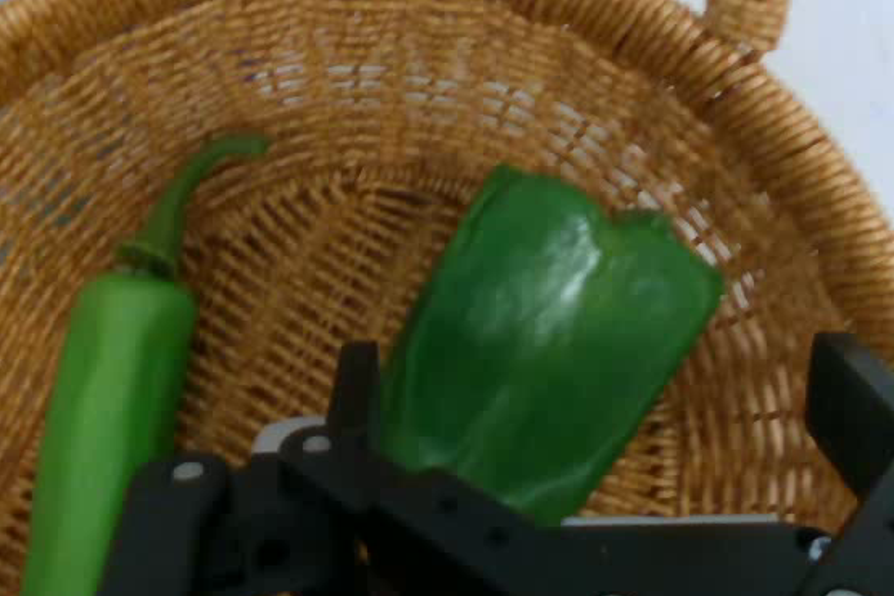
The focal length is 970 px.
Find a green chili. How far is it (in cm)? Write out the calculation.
Position in the image: (110, 401)
Opposite edges: (59, 364), (179, 402)
Apparent size = √((179 - 59)² + (402 - 364)²) = 126 px
Physical size ≈ 3.1 cm
Depth = focal length × physical size / apparent size = 970 × 3.1 / 126 = 23.9 cm
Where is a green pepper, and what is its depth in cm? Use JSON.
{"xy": [553, 337], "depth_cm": 20.9}
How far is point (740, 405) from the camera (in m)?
0.246
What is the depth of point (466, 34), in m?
0.247
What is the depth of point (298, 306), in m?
0.272
